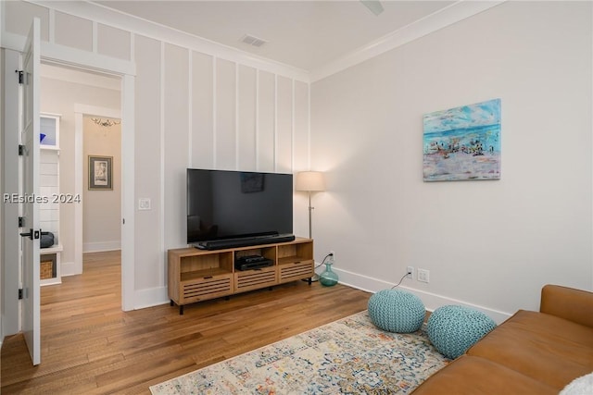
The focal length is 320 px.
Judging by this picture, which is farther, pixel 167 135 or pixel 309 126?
pixel 309 126

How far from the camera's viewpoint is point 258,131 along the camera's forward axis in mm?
4000

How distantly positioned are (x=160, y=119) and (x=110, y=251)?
4.28 meters

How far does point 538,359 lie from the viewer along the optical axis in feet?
4.61

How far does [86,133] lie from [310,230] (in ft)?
16.6

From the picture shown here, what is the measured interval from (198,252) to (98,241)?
4.32 m

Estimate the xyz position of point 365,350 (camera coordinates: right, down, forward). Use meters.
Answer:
(0.49, 1.09, 2.27)

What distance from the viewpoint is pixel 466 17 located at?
2787 mm

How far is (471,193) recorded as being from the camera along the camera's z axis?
279 centimetres

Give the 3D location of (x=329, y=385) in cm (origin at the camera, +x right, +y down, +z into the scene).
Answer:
(19, 110, 186)

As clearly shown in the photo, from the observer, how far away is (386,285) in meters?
3.48

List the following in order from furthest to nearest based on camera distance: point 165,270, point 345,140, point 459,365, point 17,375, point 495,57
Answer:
point 345,140, point 165,270, point 495,57, point 17,375, point 459,365

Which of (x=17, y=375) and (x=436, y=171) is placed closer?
(x=17, y=375)

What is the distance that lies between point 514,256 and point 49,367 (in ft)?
11.3

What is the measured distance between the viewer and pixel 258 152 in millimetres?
4000

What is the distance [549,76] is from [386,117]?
4.72ft

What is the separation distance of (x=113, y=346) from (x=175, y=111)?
2.26 m

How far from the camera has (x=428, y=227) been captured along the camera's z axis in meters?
3.12

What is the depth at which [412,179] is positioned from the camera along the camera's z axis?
3.24m

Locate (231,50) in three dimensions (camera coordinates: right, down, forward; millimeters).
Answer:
(-757, -1708, 3684)

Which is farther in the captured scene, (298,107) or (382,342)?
(298,107)

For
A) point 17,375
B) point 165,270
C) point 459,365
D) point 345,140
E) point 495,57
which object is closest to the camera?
point 459,365

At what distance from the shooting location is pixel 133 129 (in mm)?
3119
